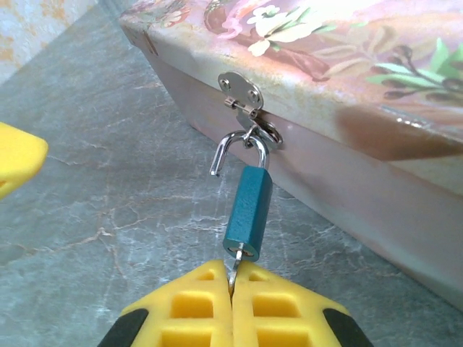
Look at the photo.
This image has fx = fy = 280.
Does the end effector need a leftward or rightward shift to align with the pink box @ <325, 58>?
Right
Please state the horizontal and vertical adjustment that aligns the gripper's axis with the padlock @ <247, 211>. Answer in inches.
0.1 inches right, 0.9 inches up
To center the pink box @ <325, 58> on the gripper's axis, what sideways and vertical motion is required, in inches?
1.0 inches right, 2.6 inches up
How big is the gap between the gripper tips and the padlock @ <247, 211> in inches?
0.9 inches
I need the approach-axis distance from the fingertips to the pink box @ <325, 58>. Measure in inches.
0.6 inches
